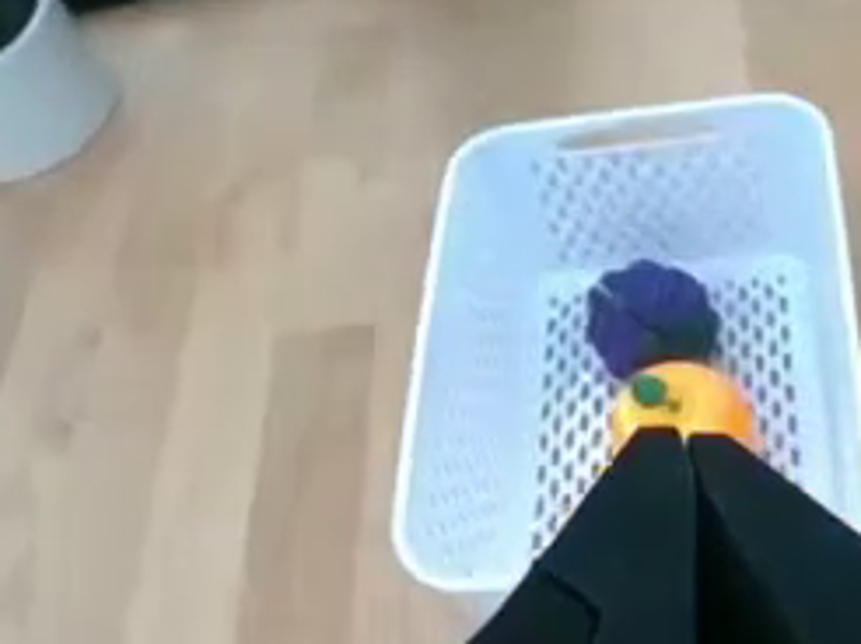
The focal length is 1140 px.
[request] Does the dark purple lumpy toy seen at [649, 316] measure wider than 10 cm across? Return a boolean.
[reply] false
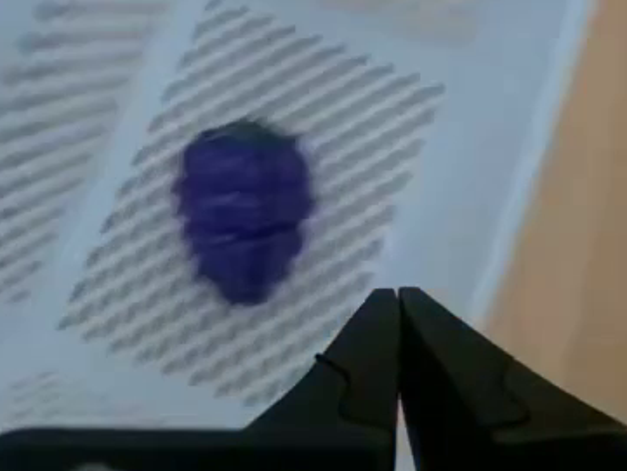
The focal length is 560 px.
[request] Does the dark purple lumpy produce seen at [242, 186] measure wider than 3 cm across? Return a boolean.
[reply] true
